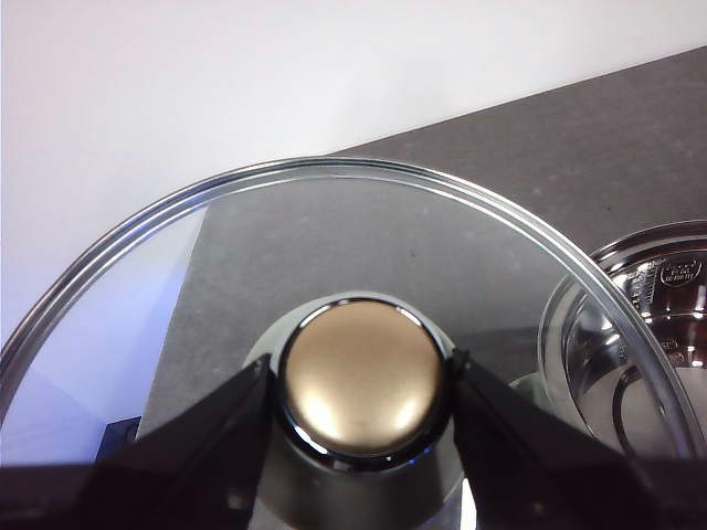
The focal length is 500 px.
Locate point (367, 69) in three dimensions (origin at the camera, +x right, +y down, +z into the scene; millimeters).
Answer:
(8, -289, 737)

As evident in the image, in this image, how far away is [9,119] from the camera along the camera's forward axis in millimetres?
745

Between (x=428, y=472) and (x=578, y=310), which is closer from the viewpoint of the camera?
(x=428, y=472)

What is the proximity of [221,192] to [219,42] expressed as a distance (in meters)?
0.593

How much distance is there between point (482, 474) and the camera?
0.329ft

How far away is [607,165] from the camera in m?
0.658

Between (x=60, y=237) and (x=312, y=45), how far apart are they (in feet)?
1.844

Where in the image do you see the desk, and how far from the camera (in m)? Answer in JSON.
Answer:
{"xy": [597, 133], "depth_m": 0.709}

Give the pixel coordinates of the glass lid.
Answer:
(331,221)

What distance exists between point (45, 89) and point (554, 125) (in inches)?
29.04

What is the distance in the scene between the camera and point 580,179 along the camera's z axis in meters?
0.655

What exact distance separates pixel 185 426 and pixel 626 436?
0.387m

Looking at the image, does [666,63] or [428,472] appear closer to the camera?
[428,472]

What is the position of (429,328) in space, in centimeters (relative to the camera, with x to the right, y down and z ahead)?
(1.6, 1.5, 11.8)

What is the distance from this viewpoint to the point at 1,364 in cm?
15.4

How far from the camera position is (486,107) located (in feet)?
2.625

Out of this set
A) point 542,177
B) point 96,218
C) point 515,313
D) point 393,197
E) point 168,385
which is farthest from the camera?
point 96,218

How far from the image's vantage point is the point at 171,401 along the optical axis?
597 mm

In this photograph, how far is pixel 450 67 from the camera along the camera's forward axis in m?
0.739
